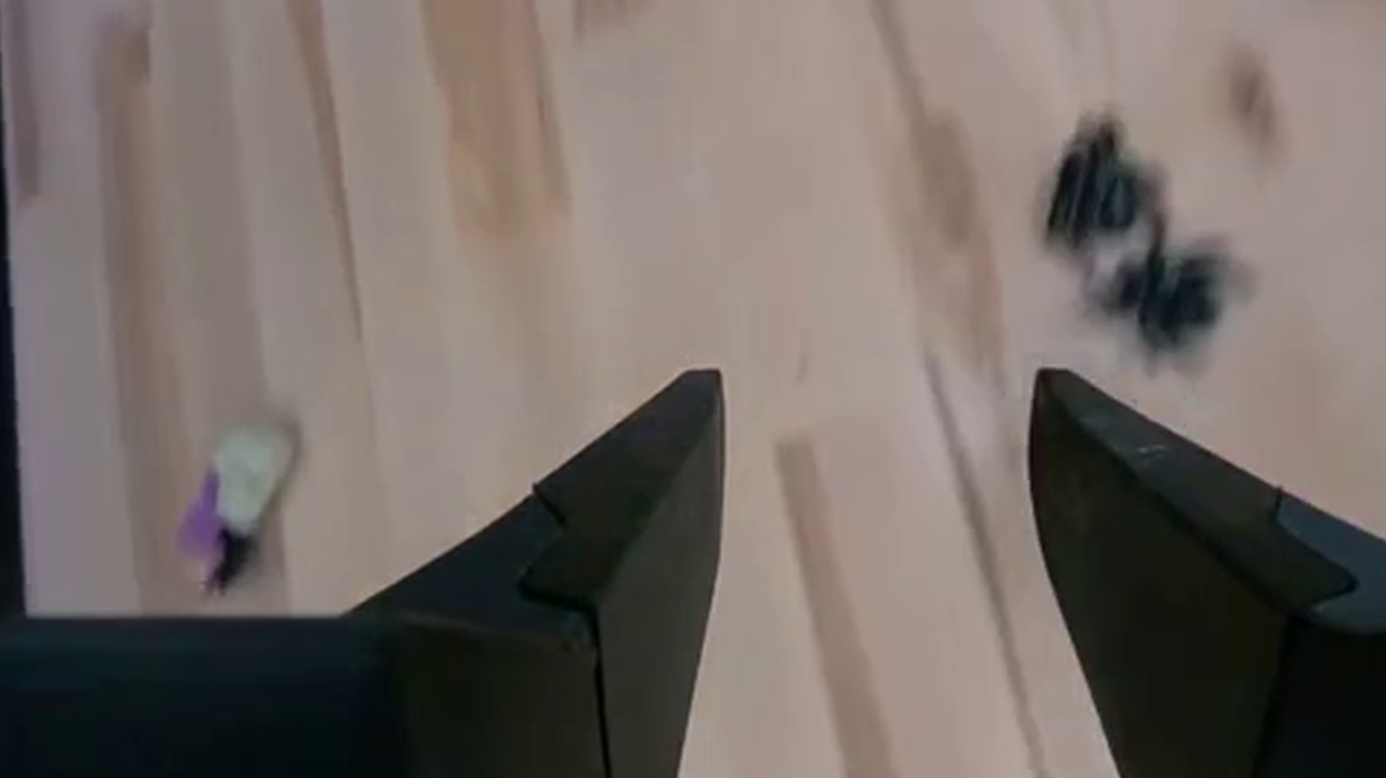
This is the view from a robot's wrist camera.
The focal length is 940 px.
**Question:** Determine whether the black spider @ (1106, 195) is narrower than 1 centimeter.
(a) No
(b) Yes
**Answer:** a

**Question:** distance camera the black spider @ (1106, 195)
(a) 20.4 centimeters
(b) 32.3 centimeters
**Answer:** a

